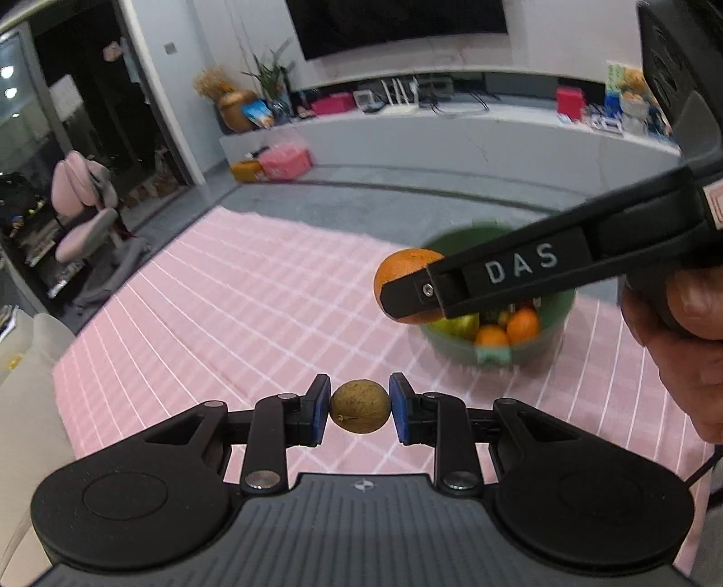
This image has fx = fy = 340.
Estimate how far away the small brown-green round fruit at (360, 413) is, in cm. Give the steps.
Physical span ≈ 2.2 cm
Opposite edges: (360, 379), (360, 434)
Span in the image = 434 - 379 = 55 px
Distance = focal length * physical span / span in the image = 340 * 2.2 / 55 = 13.6 cm
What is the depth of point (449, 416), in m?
0.088
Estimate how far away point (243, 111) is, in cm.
207.4
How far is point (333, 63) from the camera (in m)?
1.699
